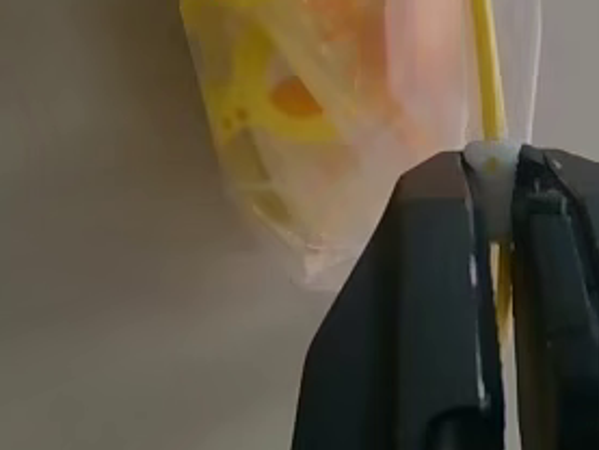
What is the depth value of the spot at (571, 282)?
That's 7 cm.

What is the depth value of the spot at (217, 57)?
That's 14 cm.

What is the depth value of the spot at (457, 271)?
That's 7 cm.

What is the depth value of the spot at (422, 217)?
That's 8 cm.

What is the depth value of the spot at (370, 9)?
That's 13 cm.

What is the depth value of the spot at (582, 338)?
That's 7 cm.

